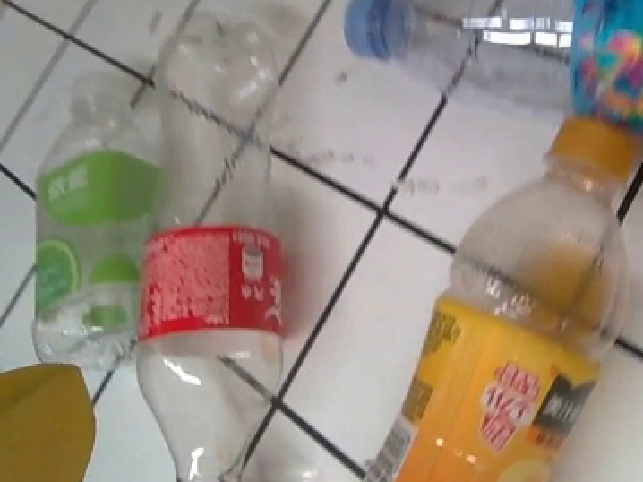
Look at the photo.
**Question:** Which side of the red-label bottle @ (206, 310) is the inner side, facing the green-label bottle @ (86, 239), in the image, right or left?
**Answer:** Left.

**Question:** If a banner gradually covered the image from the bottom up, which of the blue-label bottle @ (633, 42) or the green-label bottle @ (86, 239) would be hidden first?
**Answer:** The green-label bottle.

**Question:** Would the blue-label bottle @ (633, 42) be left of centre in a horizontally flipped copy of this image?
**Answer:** Yes.

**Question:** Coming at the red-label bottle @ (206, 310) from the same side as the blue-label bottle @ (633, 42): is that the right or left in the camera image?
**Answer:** Right.

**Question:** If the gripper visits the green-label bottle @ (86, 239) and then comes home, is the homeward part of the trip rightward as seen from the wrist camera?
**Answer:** Yes.

